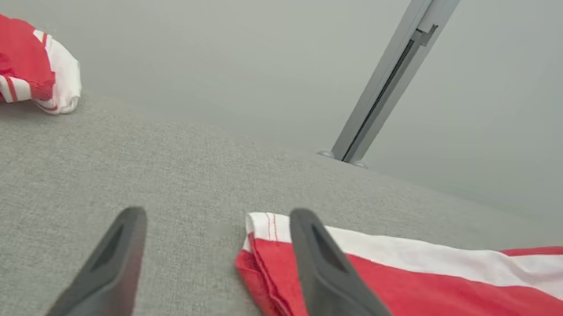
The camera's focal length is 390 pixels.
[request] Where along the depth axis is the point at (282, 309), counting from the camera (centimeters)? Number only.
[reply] 20.4
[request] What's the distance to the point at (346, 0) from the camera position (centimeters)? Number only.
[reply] 62.8
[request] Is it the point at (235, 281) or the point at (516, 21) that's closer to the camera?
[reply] point at (235, 281)
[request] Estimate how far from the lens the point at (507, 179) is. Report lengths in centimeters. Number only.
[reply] 80.9
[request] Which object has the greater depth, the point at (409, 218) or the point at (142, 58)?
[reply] point at (142, 58)
